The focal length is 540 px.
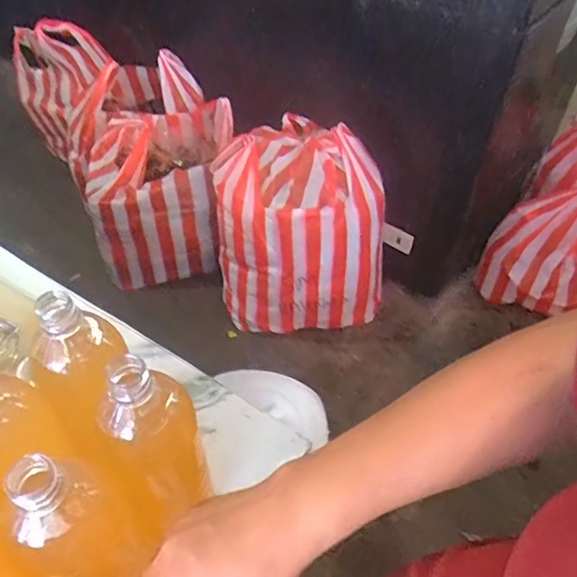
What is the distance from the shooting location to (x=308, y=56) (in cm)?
152.8

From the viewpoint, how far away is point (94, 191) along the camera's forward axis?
1442 mm

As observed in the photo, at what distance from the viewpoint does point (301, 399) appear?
1.07 metres

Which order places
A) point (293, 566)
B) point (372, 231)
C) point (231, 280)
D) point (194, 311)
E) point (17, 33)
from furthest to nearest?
point (17, 33) > point (194, 311) > point (231, 280) > point (372, 231) > point (293, 566)

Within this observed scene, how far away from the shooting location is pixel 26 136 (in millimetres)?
2156

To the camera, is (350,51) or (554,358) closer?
(554,358)

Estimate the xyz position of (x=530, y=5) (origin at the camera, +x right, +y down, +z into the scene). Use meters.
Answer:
(0.460, -0.539, 1.027)

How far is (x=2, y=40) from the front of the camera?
216.1 cm

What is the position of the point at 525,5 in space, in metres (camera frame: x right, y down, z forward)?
(0.446, -0.534, 1.017)

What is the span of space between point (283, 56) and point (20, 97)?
105.4 cm

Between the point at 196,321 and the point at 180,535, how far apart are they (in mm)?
1442

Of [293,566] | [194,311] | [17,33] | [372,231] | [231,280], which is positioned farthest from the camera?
[17,33]

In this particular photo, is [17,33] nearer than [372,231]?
No

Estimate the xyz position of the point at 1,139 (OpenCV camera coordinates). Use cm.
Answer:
(-114.1, -59.1, 214.1)

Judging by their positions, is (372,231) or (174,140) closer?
(372,231)

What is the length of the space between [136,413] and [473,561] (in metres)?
0.23

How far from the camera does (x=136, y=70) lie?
174.9 centimetres

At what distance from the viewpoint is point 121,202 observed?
1.43 metres

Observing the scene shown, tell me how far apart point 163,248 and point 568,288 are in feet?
3.70

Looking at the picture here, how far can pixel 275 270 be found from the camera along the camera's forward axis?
4.601 ft

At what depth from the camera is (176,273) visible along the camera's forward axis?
1.65 m

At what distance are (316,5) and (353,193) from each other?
1.572ft

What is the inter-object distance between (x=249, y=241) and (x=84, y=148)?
2.196 feet
